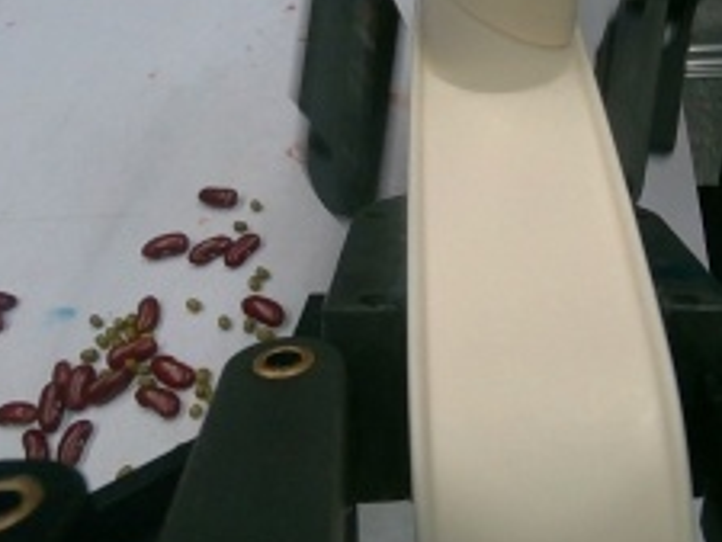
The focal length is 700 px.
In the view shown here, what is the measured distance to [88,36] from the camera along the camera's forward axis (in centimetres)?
37.9

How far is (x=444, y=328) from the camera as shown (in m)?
0.07

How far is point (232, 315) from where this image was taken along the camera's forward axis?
25.1 centimetres

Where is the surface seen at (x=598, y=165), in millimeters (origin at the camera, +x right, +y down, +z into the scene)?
(29, -13, 83)

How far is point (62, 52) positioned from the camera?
375 mm

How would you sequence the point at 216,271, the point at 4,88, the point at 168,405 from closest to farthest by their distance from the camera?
the point at 168,405 → the point at 216,271 → the point at 4,88

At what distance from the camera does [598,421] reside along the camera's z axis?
0.209 feet

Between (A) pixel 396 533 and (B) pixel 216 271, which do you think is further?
(B) pixel 216 271

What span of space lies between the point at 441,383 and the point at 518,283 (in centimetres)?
1.4

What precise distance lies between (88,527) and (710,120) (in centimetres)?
125.6

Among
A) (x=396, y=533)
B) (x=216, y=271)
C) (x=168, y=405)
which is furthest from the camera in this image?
(x=216, y=271)

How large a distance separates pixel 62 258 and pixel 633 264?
25.9 centimetres

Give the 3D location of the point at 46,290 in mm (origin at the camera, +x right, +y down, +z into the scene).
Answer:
(-116, 8, 280)

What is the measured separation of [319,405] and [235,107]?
267mm

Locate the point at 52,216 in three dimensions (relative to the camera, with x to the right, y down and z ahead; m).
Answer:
(-0.123, -0.022, 0.304)

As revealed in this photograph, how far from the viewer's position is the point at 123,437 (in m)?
0.23

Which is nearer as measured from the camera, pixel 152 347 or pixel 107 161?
pixel 152 347

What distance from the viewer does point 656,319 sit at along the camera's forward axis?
0.226 feet

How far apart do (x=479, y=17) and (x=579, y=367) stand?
0.182 ft

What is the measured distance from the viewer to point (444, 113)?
92 mm

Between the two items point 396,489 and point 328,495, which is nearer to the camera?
point 328,495

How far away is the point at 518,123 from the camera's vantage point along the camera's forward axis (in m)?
0.09
